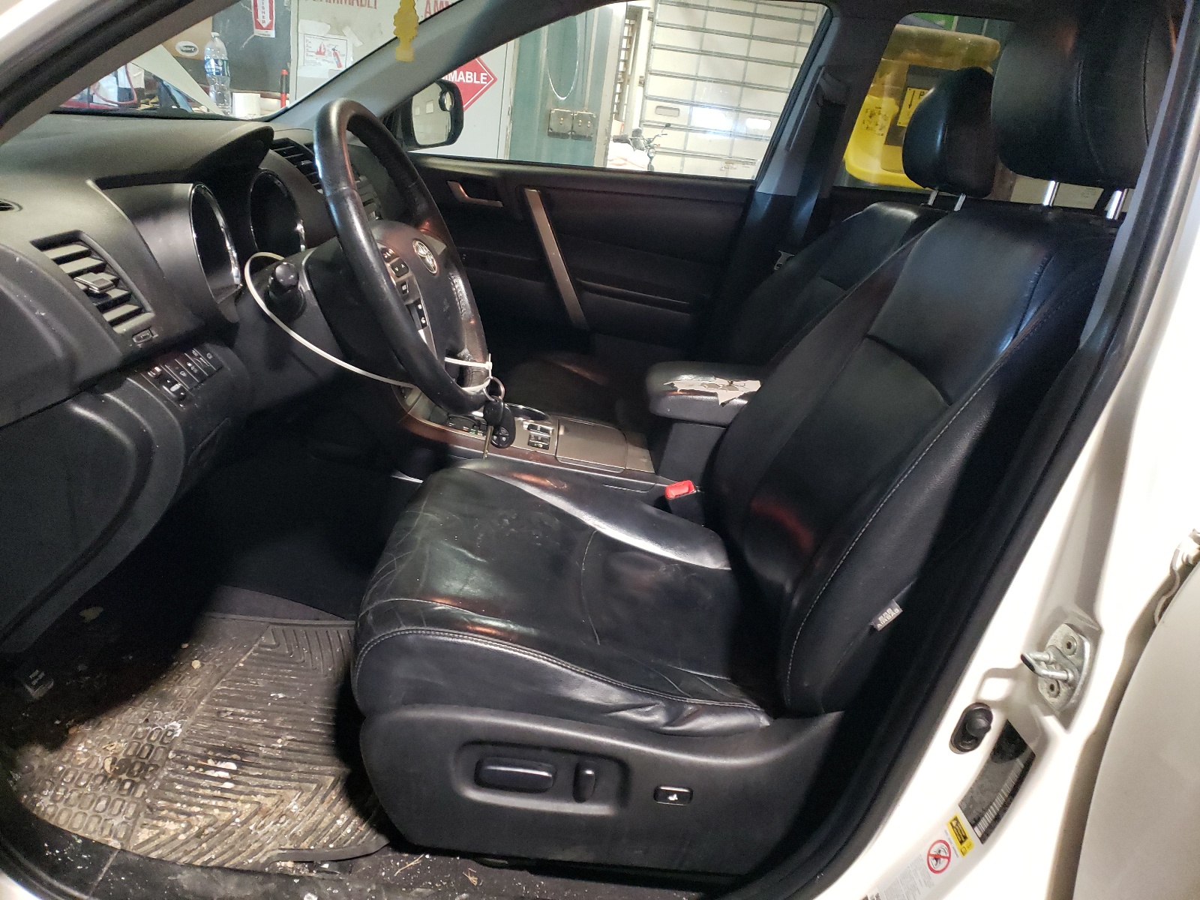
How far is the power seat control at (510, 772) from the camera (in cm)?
93.6
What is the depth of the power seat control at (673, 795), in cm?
94.8
